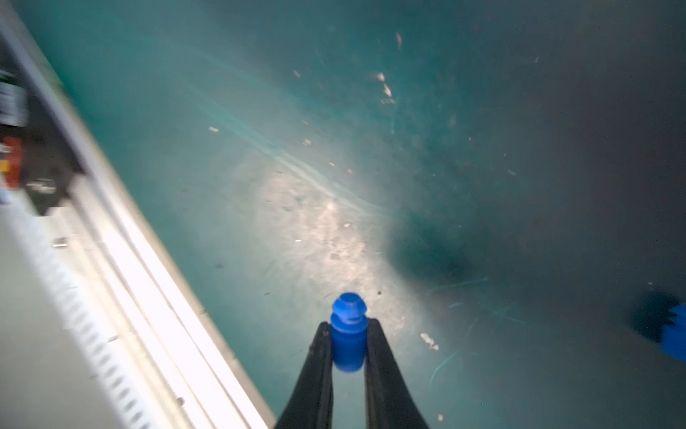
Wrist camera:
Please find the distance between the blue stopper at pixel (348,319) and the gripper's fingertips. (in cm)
Distance is 1.6 cm.

